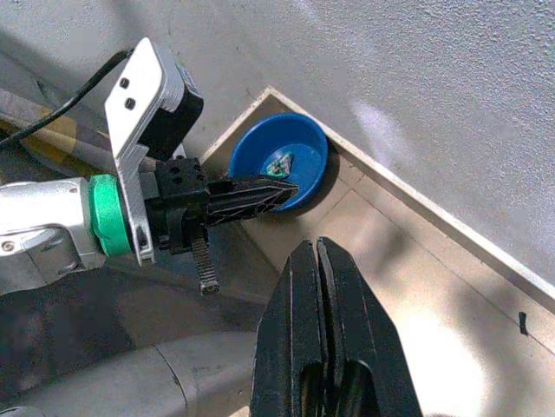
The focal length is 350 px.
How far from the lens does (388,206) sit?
0.871 meters

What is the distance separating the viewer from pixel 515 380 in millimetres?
643

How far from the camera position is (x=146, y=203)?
0.739 feet

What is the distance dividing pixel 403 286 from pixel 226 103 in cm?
68.1

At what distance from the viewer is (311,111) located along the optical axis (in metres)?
0.901

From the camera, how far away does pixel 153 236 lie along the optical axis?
234 mm

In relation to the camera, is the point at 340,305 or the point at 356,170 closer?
the point at 340,305

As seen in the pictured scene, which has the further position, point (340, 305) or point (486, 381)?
point (486, 381)

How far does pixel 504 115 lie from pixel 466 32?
91 millimetres

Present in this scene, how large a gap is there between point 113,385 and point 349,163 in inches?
31.46

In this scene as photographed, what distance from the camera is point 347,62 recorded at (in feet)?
1.582

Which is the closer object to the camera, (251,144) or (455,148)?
(455,148)

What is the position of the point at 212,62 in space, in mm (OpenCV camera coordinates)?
(-166, -361, 883)

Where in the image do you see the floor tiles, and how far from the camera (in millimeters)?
(434, 347), 722 millimeters

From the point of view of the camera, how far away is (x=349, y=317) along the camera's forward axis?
73 mm

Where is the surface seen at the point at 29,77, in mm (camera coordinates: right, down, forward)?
(-483, -246, 674)

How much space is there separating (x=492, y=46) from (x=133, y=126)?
0.254m

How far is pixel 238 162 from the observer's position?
1.019 meters
